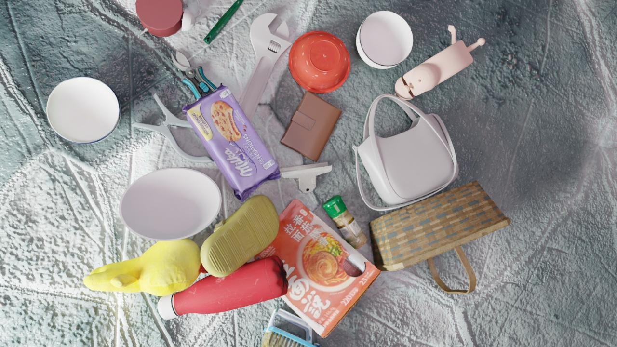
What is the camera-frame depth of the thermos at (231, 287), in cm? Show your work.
Edge pixels: (157, 309), (286, 273)
True size parallel to the image plane ≈ 24.1 cm
Size in the image = √((286 - 157)² + (309 - 273)²) = 134 px
Focal length ≈ 440 px
Distance from the camera = focal length × true size / size in the image = 440 × 24.1 / 134 = 79.1 cm
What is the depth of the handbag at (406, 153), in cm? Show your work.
Edge pixels: (389, 94), (389, 210)
True size parallel to the image plane ≈ 23.4 cm
Size in the image = 210 - 94 = 116 px
Distance from the camera = focal length × true size / size in the image = 440 × 23.4 / 116 = 88.8 cm
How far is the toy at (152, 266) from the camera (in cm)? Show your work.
Edge pixels: (86, 286), (199, 248)
True size parallel to the image plane ≈ 20.6 cm
Size in the image = √((199 - 86)² + (286 - 248)²) = 119 px
Distance from the camera = focal length × true size / size in the image = 440 × 20.6 / 119 = 76.2 cm
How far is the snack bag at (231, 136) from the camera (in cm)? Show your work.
Edge pixels: (201, 97), (258, 187)
True size parallel to the image plane ≈ 19.8 cm
Size in the image = √((258 - 201)² + (187 - 97)²) = 107 px
Distance from the camera = focal length × true size / size in the image = 440 × 19.8 / 107 = 81.4 cm
